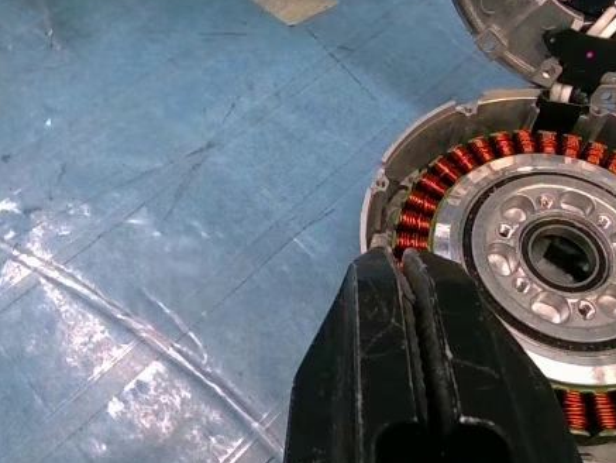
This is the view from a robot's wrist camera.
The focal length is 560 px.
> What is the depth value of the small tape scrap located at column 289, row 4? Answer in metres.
Approx. 0.221 metres.
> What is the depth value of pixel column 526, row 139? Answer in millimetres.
Approx. 149 millimetres.
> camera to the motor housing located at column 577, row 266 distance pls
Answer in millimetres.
Approx. 131 millimetres.
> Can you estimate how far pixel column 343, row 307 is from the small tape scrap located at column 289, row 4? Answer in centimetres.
Approx. 17.5 centimetres.
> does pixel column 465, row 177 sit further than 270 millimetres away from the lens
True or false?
False.
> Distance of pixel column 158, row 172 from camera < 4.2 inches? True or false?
False.
